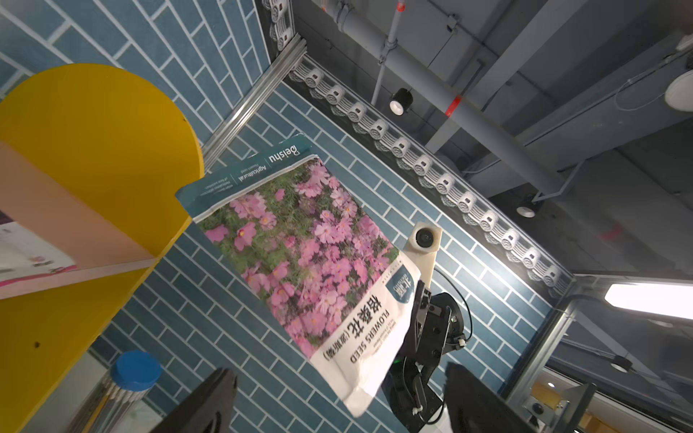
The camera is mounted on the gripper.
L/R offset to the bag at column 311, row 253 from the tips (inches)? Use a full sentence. The TCP must translate sideways to align with the bag at column 311, row 253, by 0.7 in left.
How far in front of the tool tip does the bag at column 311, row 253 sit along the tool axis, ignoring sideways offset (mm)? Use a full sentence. The fingertips would draw level with the bag at column 311, row 253 after a forward move of 71 mm.
